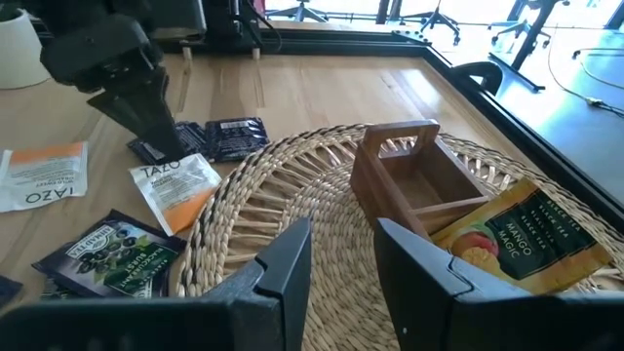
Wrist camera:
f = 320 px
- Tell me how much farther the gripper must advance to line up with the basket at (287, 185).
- Estimated 7.2 inches.
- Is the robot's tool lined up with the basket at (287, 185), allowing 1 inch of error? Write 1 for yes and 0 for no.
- 0
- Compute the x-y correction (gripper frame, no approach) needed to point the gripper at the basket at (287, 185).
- You'd move 1.6 inches left and 2.3 inches down.
